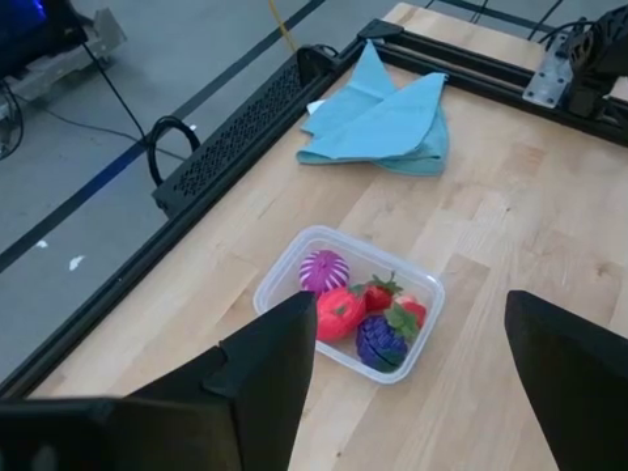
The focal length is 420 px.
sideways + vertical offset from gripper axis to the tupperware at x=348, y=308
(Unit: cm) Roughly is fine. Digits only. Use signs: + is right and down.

(-4, 15)

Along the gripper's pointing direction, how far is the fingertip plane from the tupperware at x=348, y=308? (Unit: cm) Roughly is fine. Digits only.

28

